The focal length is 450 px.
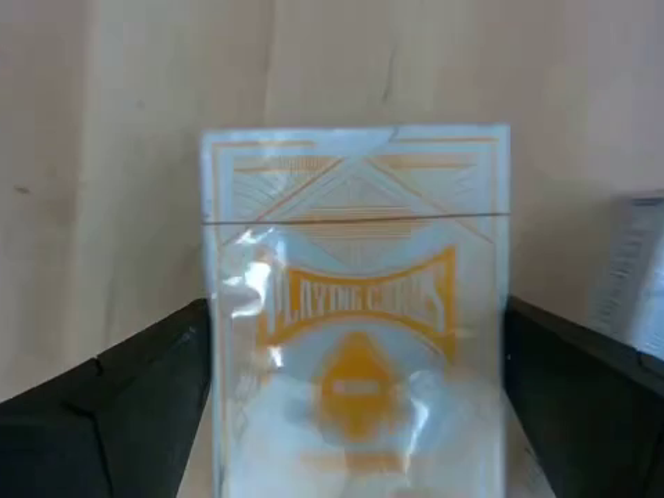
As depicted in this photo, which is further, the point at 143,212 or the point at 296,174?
the point at 143,212

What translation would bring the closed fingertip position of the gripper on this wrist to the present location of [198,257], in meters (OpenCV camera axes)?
(-0.044, -0.016, 0.012)

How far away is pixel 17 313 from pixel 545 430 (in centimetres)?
13.5

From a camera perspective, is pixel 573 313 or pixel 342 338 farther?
pixel 573 313

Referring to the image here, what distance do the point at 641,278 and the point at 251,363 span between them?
9.2 centimetres

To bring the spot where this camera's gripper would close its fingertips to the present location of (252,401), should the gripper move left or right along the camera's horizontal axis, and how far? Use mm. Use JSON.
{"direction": "left", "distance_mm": 26}

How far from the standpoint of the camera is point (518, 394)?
4.09 inches

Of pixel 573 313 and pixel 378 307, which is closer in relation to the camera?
pixel 378 307

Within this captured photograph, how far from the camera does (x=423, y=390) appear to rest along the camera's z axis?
10.3 cm

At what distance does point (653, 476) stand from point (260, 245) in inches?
3.12

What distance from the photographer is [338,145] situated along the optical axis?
100 millimetres

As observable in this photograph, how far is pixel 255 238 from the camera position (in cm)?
10.0

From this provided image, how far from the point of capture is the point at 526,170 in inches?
4.77

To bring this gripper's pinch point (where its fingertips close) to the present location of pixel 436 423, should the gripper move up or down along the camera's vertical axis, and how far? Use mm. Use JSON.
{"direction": "down", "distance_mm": 21}

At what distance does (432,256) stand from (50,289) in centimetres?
10.2

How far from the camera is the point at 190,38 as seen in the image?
11.8 centimetres

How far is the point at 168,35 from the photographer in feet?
0.386

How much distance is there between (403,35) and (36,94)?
0.099 m

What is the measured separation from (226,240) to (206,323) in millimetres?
19

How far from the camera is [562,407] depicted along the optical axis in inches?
3.45

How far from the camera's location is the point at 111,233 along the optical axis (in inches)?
4.76

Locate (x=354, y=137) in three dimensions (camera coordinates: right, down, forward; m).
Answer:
(0.005, -0.025, 0.100)

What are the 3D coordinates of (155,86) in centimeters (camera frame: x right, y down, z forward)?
(-4.7, -4.3, 11.9)

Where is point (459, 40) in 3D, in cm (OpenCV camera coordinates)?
(3.3, -5.5, 11.9)

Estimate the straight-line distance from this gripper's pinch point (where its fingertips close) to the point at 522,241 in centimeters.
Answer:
4.9
